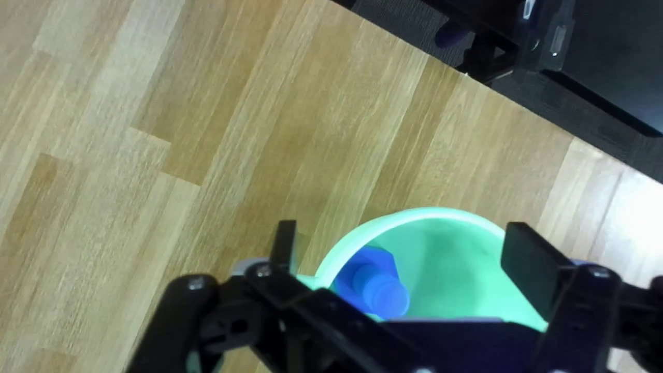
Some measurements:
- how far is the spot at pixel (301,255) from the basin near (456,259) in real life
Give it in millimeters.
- My estimate is 111 millimeters.
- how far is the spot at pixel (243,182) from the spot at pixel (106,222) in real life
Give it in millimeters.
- My estimate is 90 millimeters.
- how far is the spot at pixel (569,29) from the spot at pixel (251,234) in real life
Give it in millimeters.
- My estimate is 245 millimeters.
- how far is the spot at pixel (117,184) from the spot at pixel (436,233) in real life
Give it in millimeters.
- My estimate is 215 millimeters.
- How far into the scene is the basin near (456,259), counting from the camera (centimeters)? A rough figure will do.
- 27 centimeters.
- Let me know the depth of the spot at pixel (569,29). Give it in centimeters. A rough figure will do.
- The depth is 24 centimeters.
